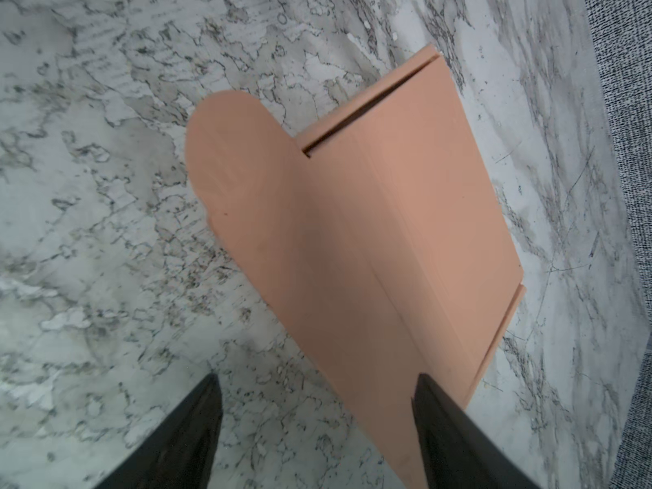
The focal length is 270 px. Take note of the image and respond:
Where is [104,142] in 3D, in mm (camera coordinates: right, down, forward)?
(-86, -37, 103)

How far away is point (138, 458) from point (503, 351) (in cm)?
29.3

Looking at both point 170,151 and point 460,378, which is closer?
point 170,151

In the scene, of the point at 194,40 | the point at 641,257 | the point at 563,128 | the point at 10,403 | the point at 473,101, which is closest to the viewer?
the point at 10,403

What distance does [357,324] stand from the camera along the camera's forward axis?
0.402 feet

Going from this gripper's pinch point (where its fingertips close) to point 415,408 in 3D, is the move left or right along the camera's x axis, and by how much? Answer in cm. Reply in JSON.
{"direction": "right", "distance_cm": 3.3}

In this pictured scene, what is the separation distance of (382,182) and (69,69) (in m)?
0.128

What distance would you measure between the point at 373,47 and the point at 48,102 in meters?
0.175

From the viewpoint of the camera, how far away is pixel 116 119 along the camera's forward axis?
0.346 feet

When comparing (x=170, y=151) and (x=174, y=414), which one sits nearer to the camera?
(x=174, y=414)

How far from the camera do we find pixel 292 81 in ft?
0.489

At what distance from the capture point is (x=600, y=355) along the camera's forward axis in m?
0.394

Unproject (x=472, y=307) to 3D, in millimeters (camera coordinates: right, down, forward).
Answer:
(88, 35, 167)

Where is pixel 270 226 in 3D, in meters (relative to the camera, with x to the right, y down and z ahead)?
(-0.021, -0.006, 0.101)

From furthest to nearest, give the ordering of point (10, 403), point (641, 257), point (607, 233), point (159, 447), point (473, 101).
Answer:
point (641, 257)
point (607, 233)
point (473, 101)
point (10, 403)
point (159, 447)

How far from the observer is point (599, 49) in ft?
1.258

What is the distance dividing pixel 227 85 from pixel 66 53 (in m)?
0.058

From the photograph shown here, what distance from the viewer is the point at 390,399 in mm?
135

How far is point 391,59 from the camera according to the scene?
0.191 metres

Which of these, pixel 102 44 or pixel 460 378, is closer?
pixel 102 44

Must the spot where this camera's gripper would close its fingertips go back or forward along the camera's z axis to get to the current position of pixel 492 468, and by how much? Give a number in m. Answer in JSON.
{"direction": "back", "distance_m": 0.037}

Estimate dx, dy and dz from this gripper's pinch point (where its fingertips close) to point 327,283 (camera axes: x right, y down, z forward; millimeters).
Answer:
(1, -33, 18)

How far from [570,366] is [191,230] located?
1.459 feet

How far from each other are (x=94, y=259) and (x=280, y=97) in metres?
0.109

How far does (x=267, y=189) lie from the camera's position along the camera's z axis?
0.324 ft

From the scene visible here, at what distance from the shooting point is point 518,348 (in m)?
0.277

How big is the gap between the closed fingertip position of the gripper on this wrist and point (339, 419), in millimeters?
85
